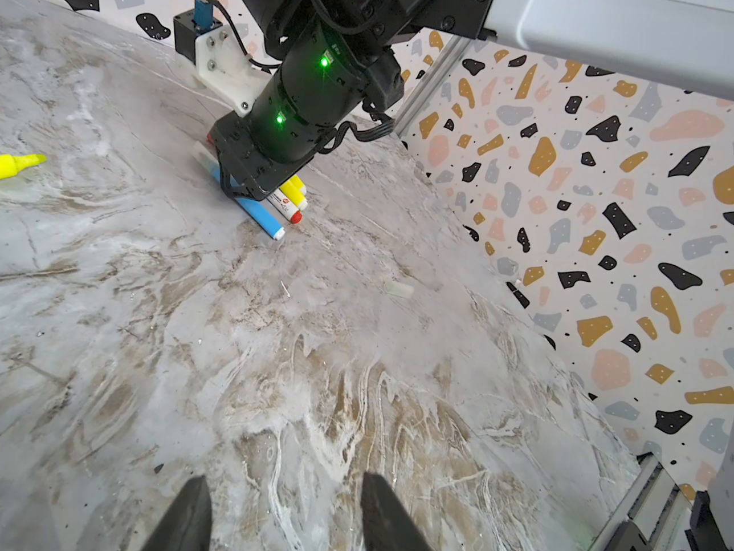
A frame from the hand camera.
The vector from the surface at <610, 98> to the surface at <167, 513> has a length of 82 centimetres.
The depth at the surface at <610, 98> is 71 centimetres.
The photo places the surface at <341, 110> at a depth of 26 centimetres.
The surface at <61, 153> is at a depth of 29 centimetres.
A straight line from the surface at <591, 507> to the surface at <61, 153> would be 64 centimetres long.
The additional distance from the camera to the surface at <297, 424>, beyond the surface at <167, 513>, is 22 centimetres.
